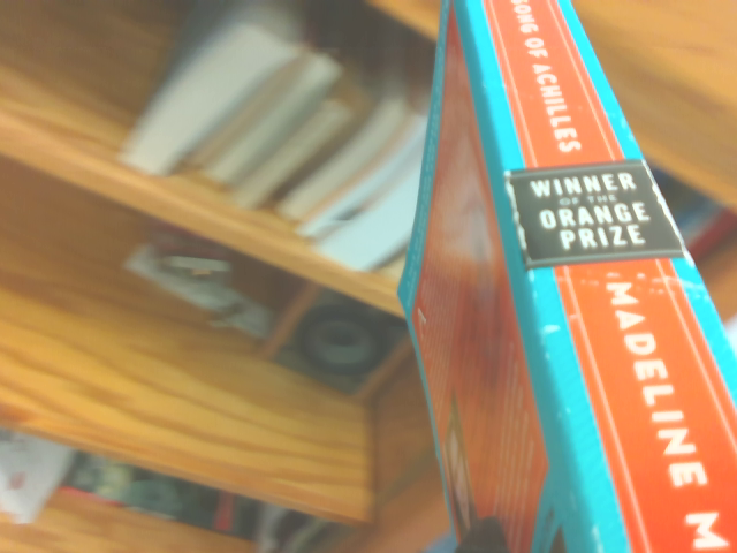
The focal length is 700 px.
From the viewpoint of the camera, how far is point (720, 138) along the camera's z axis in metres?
0.364

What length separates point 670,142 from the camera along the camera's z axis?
365 mm

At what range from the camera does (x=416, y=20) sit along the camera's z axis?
0.309 m

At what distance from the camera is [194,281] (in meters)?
0.753

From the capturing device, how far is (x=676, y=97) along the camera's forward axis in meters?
0.347

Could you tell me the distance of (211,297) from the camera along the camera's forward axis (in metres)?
0.758

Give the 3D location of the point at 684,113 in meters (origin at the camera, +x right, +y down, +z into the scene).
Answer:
(0.157, -0.078, 0.353)

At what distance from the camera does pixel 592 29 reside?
318 millimetres

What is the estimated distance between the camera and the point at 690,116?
13.97 inches

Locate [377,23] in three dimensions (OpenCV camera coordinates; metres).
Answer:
(0.005, -0.171, 0.486)

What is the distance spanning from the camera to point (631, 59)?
33.1 centimetres
